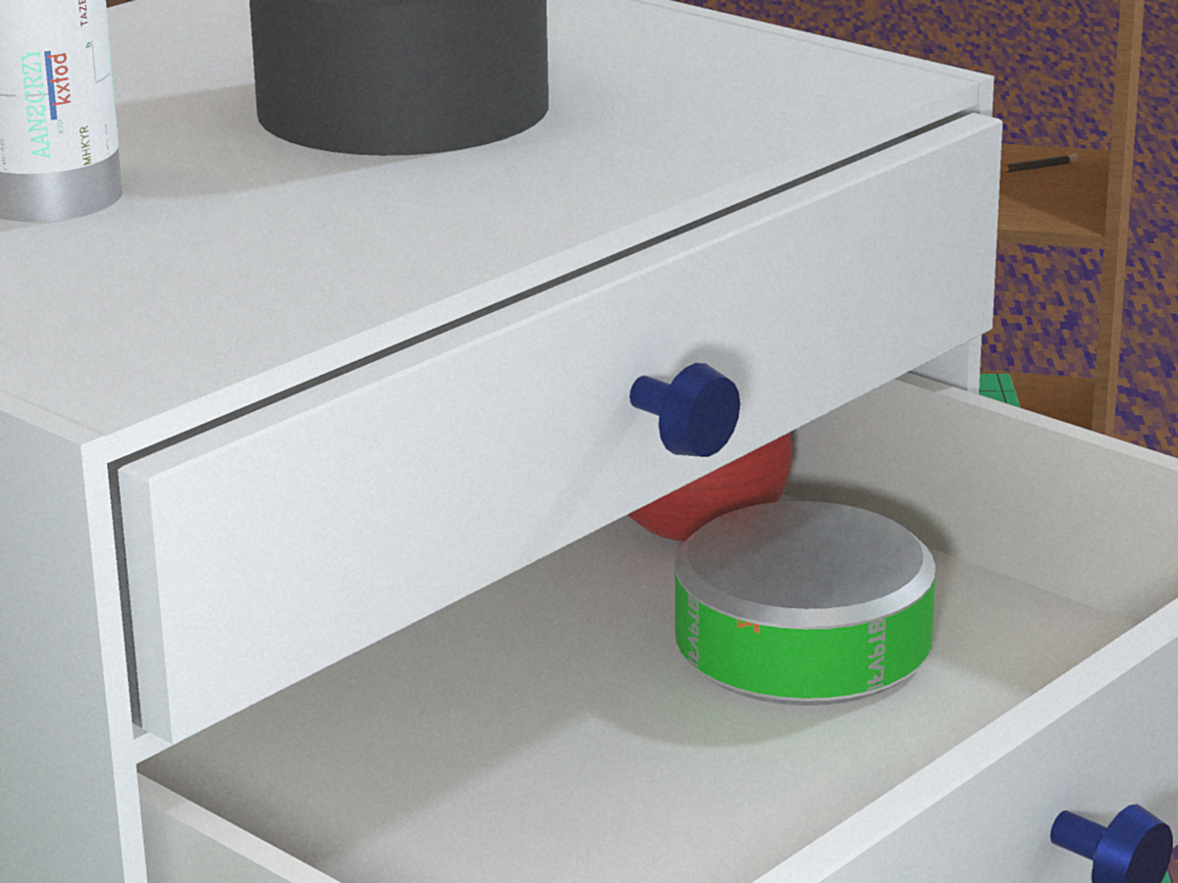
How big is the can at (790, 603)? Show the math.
Real size ≈ 8.4 cm
Edges: (674, 603), (934, 603)
Size in the image = 934 − 674 = 260 px
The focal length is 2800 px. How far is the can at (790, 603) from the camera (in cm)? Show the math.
Distance from the camera = focal length × real size ÷ size in the image = 2800 × 8.4 ÷ 260 = 90.5 cm
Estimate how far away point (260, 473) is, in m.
0.711
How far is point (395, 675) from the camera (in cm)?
91.6
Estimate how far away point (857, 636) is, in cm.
88.2
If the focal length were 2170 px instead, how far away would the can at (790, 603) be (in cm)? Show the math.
Distance from the camera = focal length × real size ÷ size in the image = 2170 × 8.4 ÷ 260 = 70.1 cm
